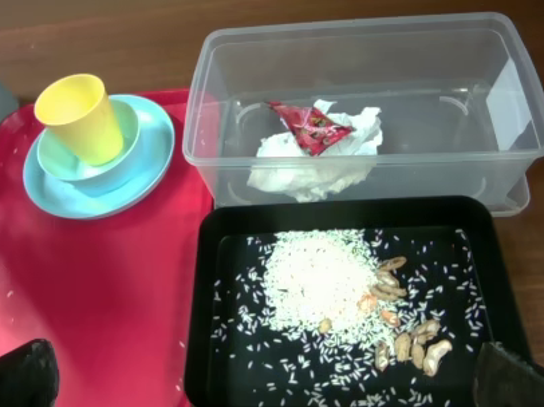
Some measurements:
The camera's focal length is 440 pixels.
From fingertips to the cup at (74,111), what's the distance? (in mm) approx. 446 mm
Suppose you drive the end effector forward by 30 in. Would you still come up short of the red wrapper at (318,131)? no
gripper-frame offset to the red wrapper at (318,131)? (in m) right 0.052 m, down 0.049 m, forward 0.367 m
